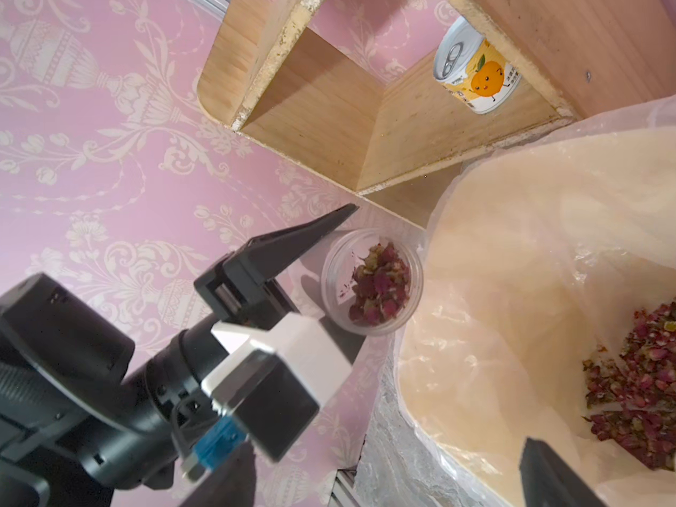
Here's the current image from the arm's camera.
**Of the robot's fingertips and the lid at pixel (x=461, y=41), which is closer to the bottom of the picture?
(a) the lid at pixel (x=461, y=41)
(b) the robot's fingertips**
b

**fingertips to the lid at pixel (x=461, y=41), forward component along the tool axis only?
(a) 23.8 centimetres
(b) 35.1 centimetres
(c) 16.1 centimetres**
b

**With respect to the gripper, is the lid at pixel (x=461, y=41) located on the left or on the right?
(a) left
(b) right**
b

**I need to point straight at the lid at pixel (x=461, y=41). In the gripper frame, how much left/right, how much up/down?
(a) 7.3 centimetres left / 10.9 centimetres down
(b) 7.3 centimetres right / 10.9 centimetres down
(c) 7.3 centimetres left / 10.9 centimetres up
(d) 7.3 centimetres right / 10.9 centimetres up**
d

